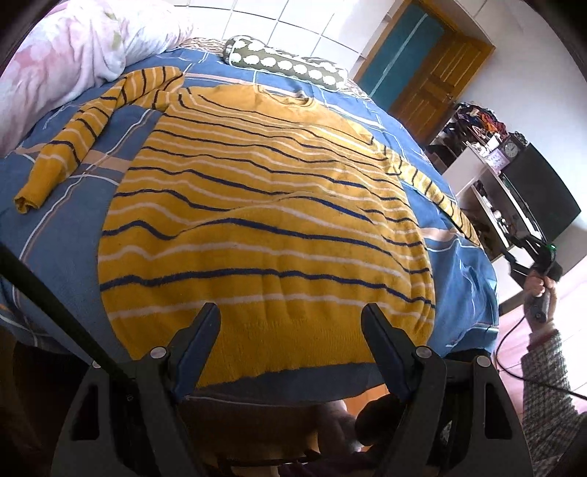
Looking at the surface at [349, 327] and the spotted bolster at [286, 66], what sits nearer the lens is the surface at [349, 327].
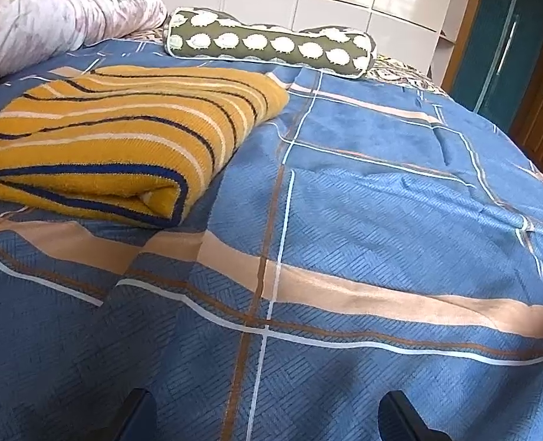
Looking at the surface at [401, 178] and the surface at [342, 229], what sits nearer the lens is the surface at [342, 229].
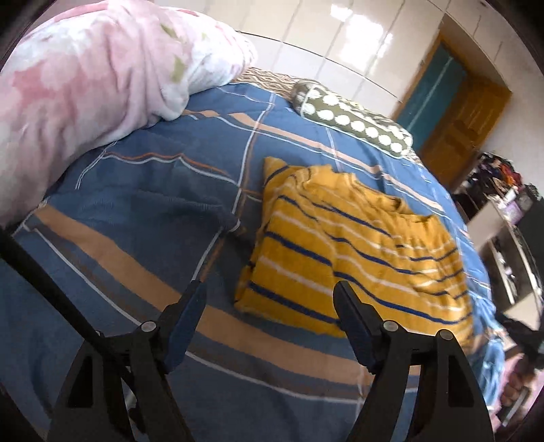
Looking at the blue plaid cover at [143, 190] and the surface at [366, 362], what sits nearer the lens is the surface at [366, 362].
